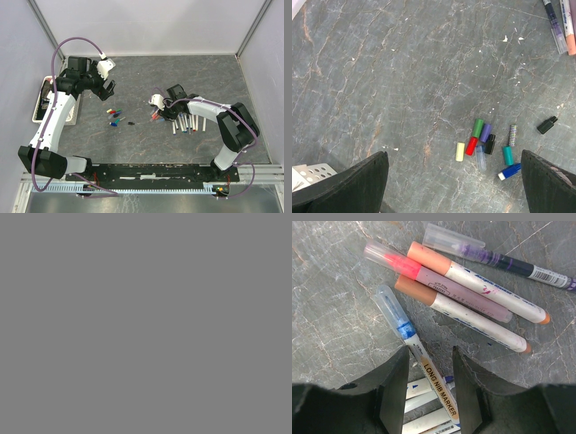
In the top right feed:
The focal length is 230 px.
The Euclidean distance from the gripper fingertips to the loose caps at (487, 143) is 0.23 m.
